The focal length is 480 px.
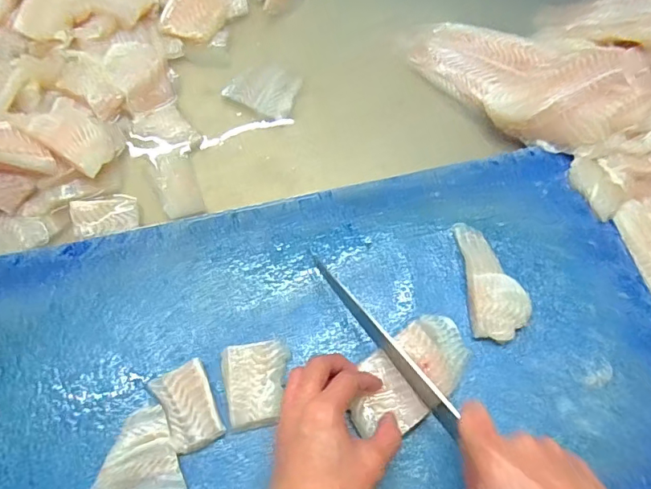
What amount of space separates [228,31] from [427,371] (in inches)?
18.05

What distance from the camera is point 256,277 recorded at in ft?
1.582

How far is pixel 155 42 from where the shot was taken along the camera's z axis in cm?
56.8

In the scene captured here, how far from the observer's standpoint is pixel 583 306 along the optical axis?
48.3 cm

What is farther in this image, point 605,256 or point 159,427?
point 605,256

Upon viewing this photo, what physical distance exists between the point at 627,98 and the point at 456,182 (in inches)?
8.08

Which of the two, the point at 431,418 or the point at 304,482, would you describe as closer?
the point at 304,482

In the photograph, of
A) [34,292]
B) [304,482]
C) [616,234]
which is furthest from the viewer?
[616,234]

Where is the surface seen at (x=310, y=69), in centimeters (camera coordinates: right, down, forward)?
(-1.8, -21.5, 59.2)

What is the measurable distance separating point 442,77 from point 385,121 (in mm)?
95

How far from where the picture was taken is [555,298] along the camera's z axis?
0.487 meters

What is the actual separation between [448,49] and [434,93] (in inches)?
2.43

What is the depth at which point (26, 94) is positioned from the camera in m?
0.515

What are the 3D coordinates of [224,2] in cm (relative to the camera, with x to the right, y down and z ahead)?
(-12.5, -30.0, 59.5)

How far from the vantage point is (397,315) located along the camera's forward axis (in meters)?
0.475

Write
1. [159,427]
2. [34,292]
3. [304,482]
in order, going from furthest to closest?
1. [34,292]
2. [159,427]
3. [304,482]

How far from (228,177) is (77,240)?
6.59 inches

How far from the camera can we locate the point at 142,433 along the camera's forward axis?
0.409 meters

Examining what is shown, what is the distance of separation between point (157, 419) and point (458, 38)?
54.5 centimetres

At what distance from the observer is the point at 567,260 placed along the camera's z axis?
1.648 ft

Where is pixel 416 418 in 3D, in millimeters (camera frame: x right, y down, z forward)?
(80, 152, 421)

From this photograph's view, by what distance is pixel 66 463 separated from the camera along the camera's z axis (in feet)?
1.356

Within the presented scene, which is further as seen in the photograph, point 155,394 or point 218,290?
point 218,290
